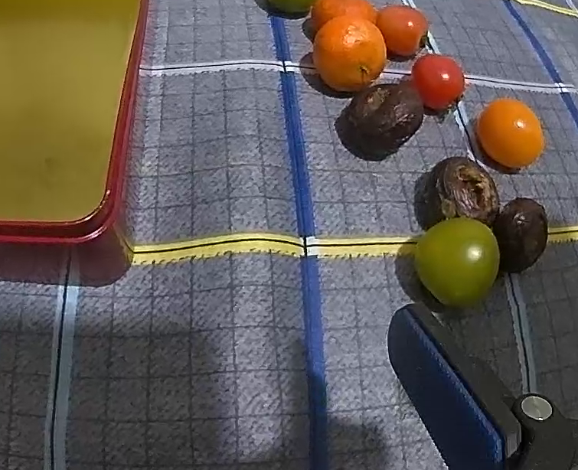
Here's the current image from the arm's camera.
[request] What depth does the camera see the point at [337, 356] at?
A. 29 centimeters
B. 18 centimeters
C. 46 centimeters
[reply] B
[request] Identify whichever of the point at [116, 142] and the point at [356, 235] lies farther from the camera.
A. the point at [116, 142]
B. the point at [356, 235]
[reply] B
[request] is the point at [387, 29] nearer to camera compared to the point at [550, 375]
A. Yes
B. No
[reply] B
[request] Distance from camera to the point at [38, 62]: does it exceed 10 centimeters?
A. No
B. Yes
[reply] B
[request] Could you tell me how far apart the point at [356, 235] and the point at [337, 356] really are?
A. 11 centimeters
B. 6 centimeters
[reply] B
